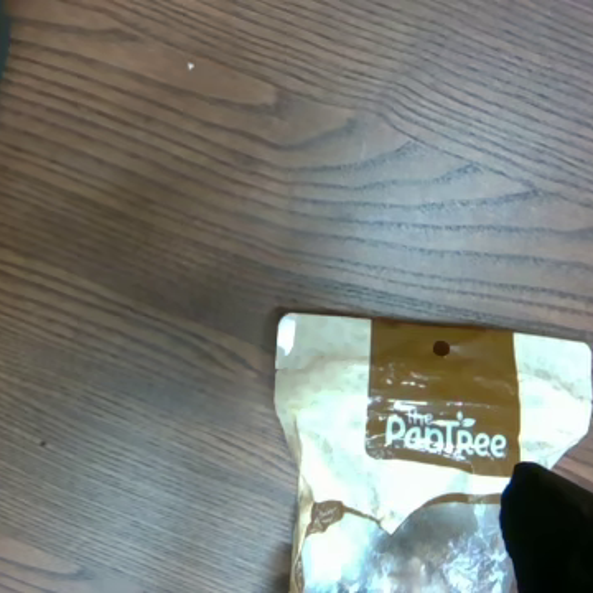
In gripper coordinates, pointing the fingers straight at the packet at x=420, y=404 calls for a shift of 8.4 cm right and 7.8 cm down.
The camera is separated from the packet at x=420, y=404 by 24.3 cm.
